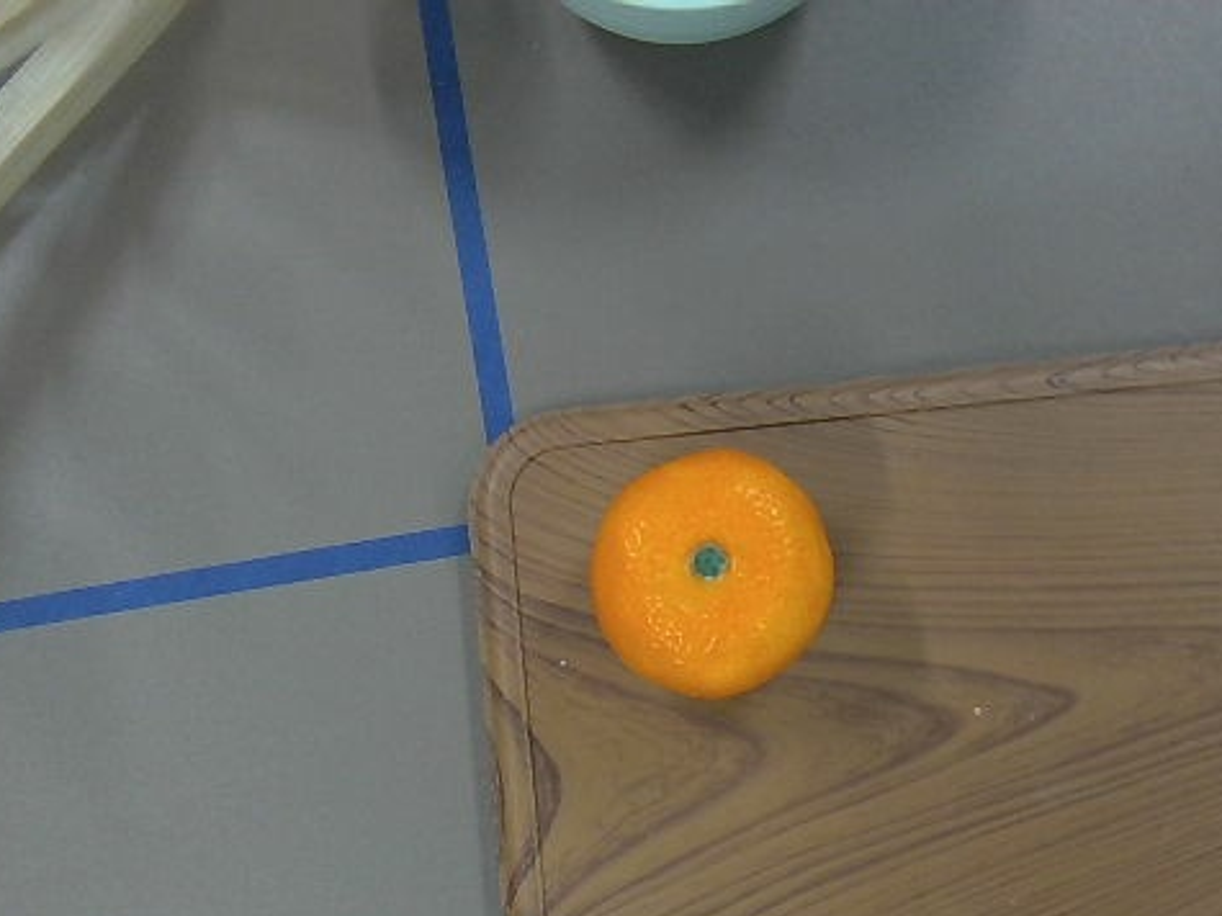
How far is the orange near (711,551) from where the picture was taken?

It's roughly 33.2 cm from the lens.

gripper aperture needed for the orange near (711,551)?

Just about 6.9 cm.

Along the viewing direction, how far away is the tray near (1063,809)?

The depth is 37.2 cm.

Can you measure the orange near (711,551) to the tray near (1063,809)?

The distance is about 14.4 cm.

